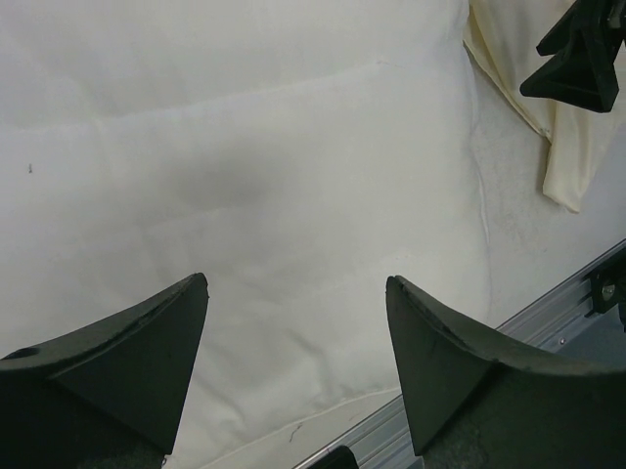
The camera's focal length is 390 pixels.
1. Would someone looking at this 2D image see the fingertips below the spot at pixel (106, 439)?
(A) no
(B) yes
A
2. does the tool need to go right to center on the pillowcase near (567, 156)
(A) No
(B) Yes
B
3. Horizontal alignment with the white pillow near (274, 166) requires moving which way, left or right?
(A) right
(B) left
B
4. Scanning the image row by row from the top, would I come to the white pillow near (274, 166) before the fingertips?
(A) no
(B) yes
B
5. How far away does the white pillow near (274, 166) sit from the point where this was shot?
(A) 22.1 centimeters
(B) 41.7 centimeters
A
